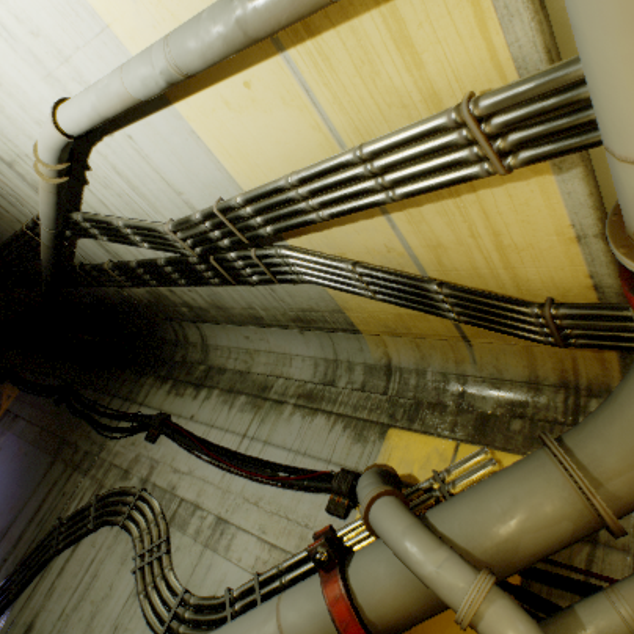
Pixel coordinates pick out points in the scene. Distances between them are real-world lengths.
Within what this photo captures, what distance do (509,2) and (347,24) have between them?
0.71 m

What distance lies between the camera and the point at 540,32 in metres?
2.00

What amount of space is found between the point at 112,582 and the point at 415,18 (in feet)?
18.8

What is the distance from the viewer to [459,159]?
2.51 metres

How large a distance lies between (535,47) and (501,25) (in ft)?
0.56

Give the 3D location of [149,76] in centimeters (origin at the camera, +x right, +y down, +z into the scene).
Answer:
(-94, -137, 269)

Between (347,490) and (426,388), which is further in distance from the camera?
(426,388)

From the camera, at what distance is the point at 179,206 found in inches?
170

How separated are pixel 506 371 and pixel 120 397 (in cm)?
555

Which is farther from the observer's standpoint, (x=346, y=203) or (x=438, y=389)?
(x=438, y=389)

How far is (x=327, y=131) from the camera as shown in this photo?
2.90 m

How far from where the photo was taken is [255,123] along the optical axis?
121 inches

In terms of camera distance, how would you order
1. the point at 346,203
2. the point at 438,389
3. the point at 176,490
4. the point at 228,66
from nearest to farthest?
1. the point at 228,66
2. the point at 346,203
3. the point at 438,389
4. the point at 176,490

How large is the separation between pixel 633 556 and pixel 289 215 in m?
2.99

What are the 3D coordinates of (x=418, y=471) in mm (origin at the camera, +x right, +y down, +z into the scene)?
(812, 1238, 4247)

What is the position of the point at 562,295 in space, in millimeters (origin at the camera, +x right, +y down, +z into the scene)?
(1553, -149, 3297)

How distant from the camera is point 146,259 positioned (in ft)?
17.9

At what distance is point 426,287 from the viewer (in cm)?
364

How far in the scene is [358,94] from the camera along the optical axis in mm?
2595

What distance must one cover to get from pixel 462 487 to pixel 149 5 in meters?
3.83

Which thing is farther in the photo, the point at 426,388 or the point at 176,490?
the point at 176,490

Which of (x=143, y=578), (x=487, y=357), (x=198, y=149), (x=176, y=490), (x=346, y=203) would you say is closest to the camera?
(x=346, y=203)

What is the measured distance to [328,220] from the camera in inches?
134
